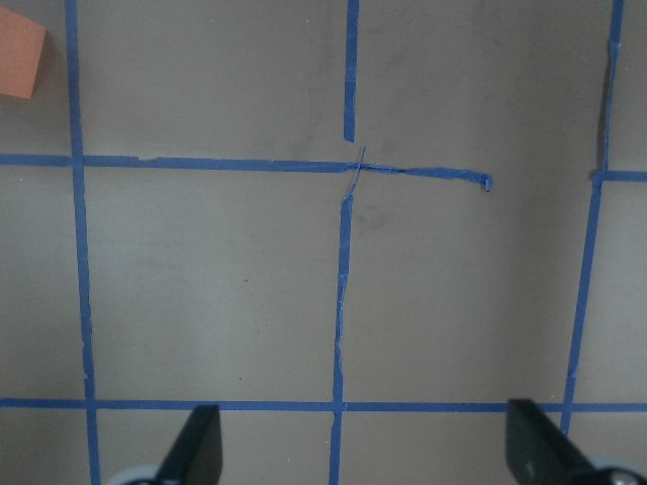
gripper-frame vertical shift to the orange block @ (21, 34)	20.4 centimeters up.
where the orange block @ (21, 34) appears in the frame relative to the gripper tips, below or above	Above.
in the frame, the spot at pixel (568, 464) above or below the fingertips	Below.
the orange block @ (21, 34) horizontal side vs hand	Left.
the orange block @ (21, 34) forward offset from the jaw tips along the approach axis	23.6 centimeters.
